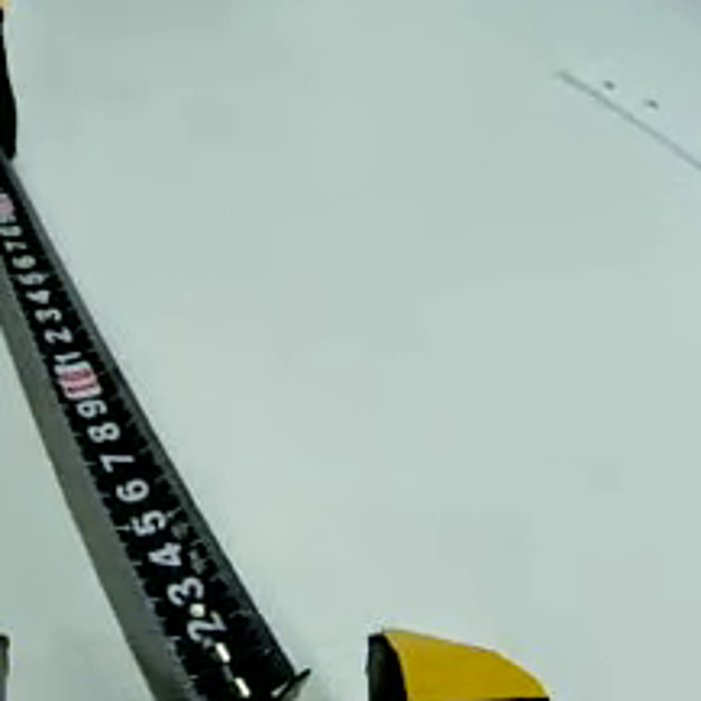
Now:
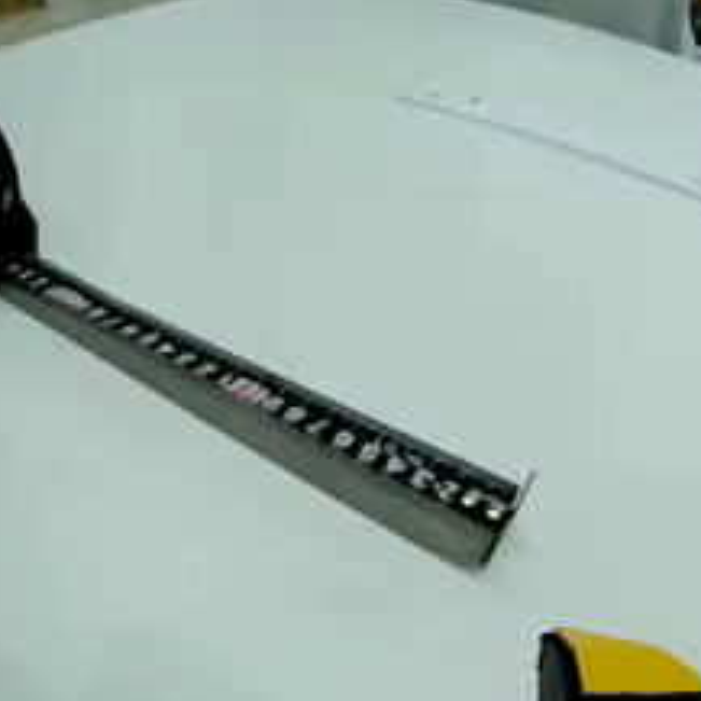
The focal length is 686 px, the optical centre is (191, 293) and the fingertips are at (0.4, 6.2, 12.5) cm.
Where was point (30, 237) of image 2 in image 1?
[9, 127]
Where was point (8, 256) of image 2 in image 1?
out of view
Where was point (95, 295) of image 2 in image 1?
[26, 210]
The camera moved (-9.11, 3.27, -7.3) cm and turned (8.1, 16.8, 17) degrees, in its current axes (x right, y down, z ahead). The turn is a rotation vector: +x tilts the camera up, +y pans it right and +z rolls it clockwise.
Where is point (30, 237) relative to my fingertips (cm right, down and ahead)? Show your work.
Match in image 1: (9, 127)
Lens distortion: small
With the camera's turn undone = (9, 127) rotated by (-8.1, -16.8, -17) degrees = (-256, 309)
Parallax in x = -256 − 30 = -286 px
Pixels from centre = -256 − 191 = -447 px
Depth = (focal length × move right − pixels from centre × move ahead) ÷ parallax = (686 × (-9.11) − (-447) × (-7.3)) ÷ (-286) = (-6249.46 − 3263.1) ÷ (-286) = -9512.56 ÷ (-286) = 33.3 cm
Right of the camera ≈ -8.0 cm
Down from the camera ≈ -2.8 cm
Offset = (right, down, depth) − fingertips = (-8.0, -2.8, 33.3) − (0.4, 6.2, 12.5) = (-8.4, -9.0, 20.8) cm
Between the fingers? no
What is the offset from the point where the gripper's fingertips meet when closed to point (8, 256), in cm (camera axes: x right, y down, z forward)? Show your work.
Match in image 1: out of view, so can't triangulate
Depth ≈ 32.2 cm
Right of the camera ≈ -8.8 cm
Down from the camera ≈ -1.8 cm
Offset = (right, down, depth) − fingertips = (-8.8, -1.8, 32.2) − (0.4, 6.2, 12.5) = (-9.2, -8.0, 19.7) cm
Between the fingers? no
